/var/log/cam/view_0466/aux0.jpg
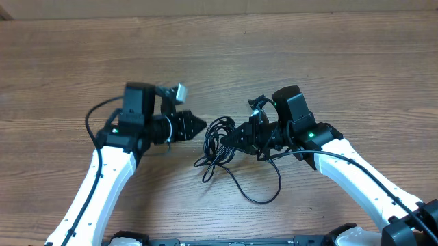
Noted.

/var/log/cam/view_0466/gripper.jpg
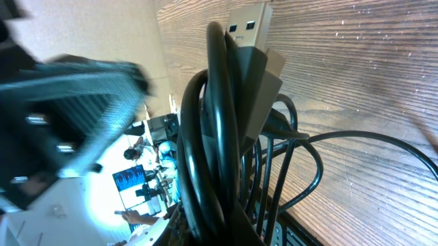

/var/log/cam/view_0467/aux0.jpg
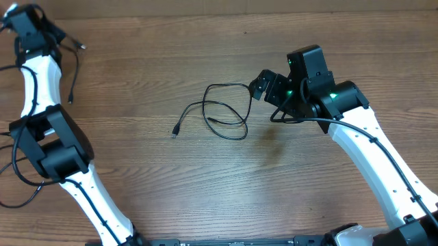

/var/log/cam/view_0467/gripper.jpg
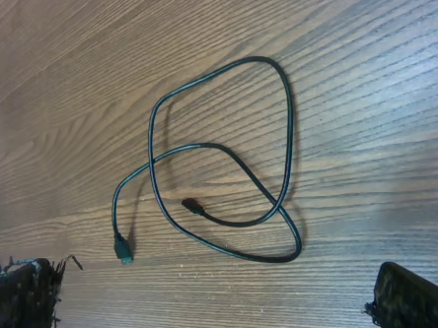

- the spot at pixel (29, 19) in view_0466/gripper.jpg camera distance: 63.0 cm.
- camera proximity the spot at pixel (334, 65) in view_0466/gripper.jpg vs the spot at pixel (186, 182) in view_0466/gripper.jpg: The spot at pixel (186, 182) in view_0466/gripper.jpg.
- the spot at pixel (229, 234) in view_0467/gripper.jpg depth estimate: 32.0 cm.
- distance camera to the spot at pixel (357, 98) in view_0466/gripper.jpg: 20.3 cm.
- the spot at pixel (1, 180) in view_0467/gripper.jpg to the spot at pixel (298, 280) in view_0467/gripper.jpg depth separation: 25.2 cm.
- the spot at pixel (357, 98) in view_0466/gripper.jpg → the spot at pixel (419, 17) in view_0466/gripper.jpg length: 7.3 cm.
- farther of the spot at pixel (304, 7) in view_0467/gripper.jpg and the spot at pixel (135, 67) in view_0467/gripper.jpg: The spot at pixel (135, 67) in view_0467/gripper.jpg.
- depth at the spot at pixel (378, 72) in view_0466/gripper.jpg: 18.0 cm.
